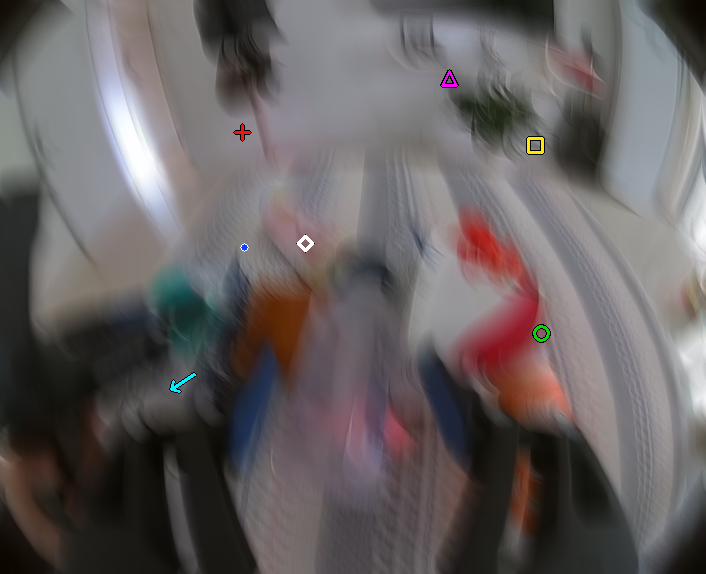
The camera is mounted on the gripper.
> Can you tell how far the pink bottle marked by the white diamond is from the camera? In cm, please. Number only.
24.2
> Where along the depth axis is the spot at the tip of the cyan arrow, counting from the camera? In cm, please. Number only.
14.8
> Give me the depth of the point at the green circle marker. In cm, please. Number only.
12.2
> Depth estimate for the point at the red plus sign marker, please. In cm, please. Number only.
143.0
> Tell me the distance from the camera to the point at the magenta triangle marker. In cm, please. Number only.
111.4
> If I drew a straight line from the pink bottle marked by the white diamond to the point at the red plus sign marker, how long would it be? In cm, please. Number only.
165.3
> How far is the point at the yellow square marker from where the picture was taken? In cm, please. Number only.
130.2
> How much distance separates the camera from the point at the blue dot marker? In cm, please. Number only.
32.3
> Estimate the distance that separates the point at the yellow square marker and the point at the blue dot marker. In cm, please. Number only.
187.0
